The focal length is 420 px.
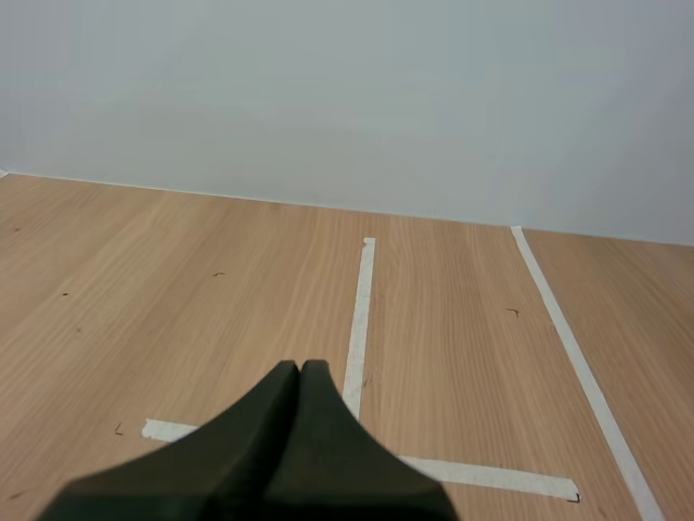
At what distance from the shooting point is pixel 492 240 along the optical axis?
0.448 metres

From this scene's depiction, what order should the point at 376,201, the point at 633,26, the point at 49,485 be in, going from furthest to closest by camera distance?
the point at 376,201, the point at 633,26, the point at 49,485

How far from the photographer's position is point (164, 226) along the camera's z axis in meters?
0.427

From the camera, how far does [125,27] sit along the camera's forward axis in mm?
399

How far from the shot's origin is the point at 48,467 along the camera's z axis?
0.219 metres

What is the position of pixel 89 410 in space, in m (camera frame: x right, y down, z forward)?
(-0.157, 0.087, 0.248)

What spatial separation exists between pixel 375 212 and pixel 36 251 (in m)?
0.335

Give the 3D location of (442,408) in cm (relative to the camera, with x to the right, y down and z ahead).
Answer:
(5.8, 9.2, 26.7)

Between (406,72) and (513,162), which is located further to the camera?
(513,162)

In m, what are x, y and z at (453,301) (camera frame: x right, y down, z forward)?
(0.087, 0.032, 0.360)

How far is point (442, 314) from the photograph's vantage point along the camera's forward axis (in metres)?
0.344

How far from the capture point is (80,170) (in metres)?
0.492

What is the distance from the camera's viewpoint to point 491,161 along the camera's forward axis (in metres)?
0.440

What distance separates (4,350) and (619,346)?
17.59 inches

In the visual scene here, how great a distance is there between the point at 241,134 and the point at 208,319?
22.3 cm

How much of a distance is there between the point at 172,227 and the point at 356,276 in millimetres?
198

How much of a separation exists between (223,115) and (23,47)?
8.08 inches

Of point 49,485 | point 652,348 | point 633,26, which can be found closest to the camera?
point 49,485

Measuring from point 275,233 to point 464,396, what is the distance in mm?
247

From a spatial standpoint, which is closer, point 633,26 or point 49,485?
point 49,485

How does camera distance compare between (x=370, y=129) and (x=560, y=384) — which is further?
(x=370, y=129)

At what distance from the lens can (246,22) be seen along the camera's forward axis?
38.7cm

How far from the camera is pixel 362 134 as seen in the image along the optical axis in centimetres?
43.7
